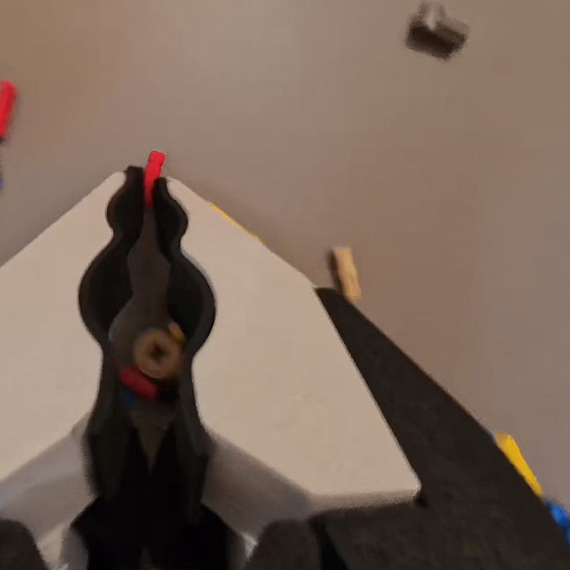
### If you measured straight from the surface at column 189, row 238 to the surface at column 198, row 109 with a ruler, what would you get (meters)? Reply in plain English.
From the surface at column 189, row 238 to the surface at column 198, row 109 it is 0.067 m.

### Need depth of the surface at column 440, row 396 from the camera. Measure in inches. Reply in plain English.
From where the picture was taken, the surface at column 440, row 396 is about 3.3 in away.

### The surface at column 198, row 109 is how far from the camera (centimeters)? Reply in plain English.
The distance between the lens and the surface at column 198, row 109 is 15.7 cm.

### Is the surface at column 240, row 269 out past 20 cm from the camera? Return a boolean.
False

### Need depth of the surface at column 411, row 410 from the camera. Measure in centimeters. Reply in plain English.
Relative to the camera, the surface at column 411, row 410 sits at a depth of 8.2 cm.

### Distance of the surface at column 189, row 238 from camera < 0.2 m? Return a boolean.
True

